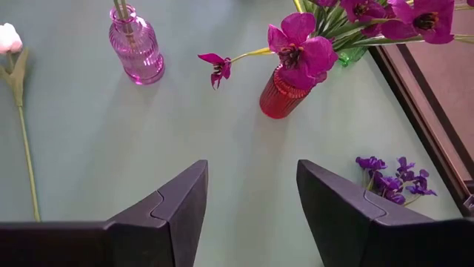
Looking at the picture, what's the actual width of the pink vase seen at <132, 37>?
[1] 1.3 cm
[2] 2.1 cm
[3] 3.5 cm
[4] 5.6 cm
[4]
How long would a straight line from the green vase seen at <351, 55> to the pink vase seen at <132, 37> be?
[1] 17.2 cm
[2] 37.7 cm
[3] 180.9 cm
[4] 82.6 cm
[2]
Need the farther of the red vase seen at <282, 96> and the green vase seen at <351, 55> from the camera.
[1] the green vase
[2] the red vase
[1]
